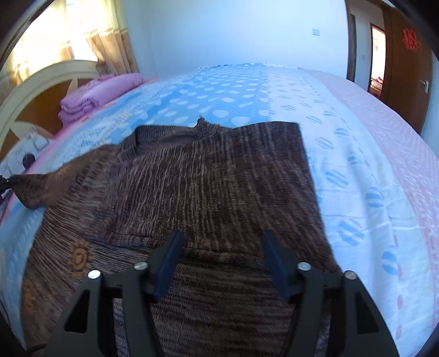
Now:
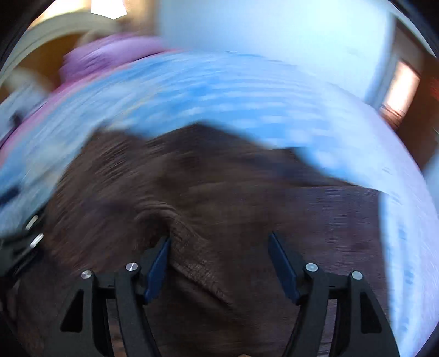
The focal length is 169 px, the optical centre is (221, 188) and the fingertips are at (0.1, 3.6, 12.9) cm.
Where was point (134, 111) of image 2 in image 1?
[112, 133]
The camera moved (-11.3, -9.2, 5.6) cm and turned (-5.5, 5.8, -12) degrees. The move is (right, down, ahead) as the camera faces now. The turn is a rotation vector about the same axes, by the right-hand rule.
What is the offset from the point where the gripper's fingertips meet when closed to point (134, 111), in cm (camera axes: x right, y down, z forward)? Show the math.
In image 1: (112, 133)
Lens distortion: too large to triangulate
Depth by eye ≈ 23.6 cm
Right of the camera ≈ -14.8 cm
Down from the camera ≈ -13.0 cm
From the fingertips = (right, down, depth) - fingertips = (-14.8, -13.0, 23.6) - (0.1, 3.6, 12.9) = (-14.9, -16.6, 10.7) cm
Between the fingers? no
